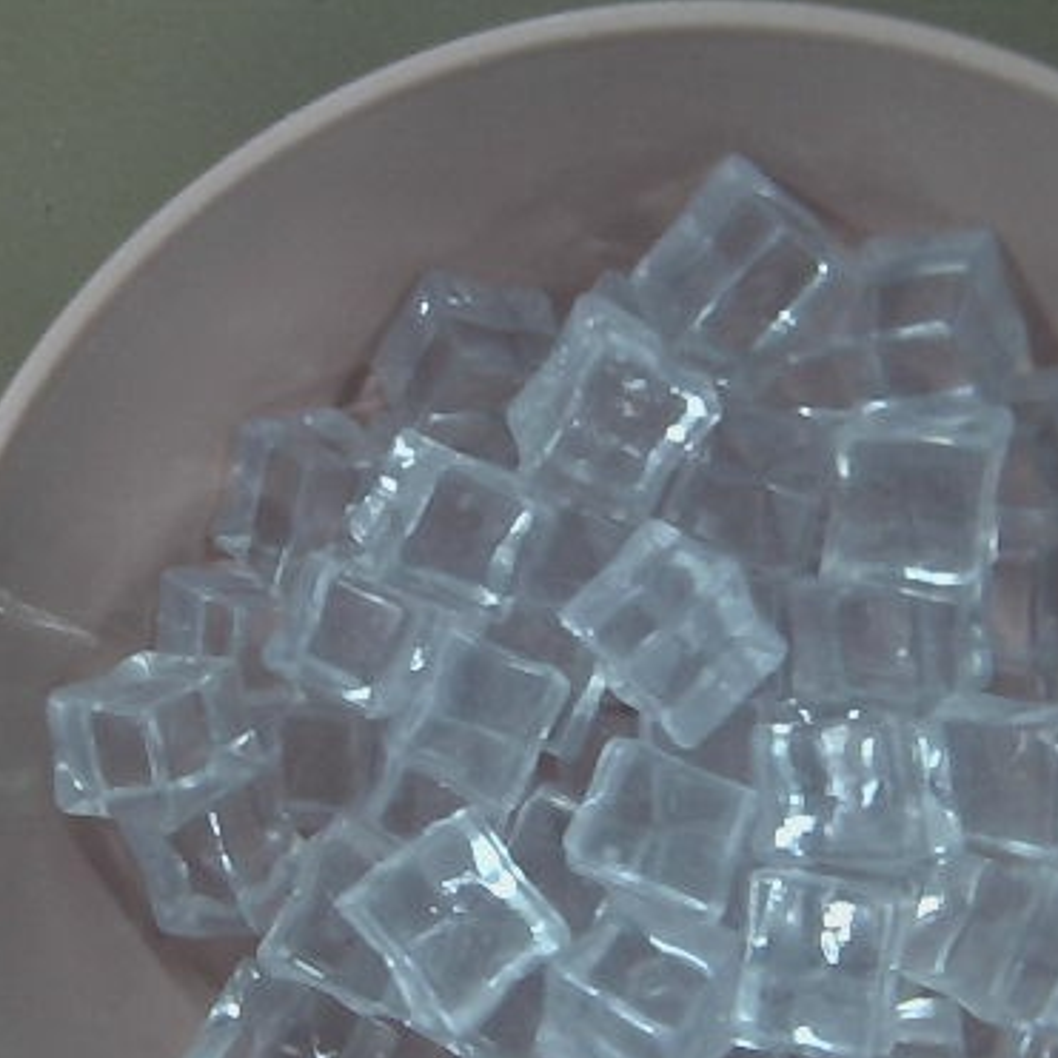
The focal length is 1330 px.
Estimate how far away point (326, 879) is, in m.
0.201
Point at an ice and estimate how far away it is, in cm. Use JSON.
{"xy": [682, 648], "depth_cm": 19.5}
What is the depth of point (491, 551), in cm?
19.9
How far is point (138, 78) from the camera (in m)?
0.262
